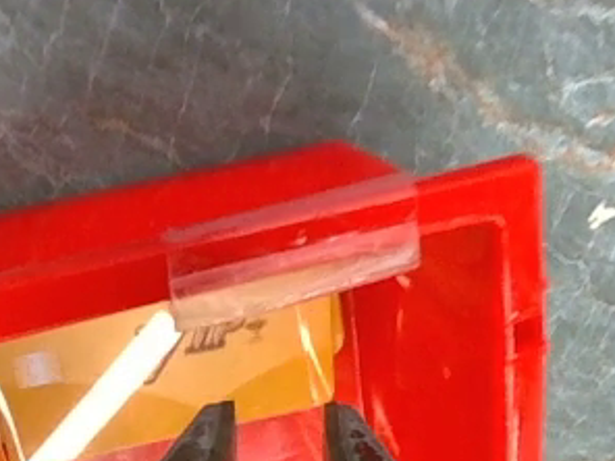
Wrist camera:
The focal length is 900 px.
The estimated distance from the orange card at <102, 383> to the point at <115, 441> is 17 millimeters.
The point at <36, 90> lies at roughly 207 millimeters from the camera.
The distance between the lens and the orange card at <102, 383> is 216 millimeters.
The real-world distance between the point at <603, 86> and the point at <404, 372> is approximately 103 millimeters.
The distance from the camera to the point at <46, 381> comes out to 210 millimeters.
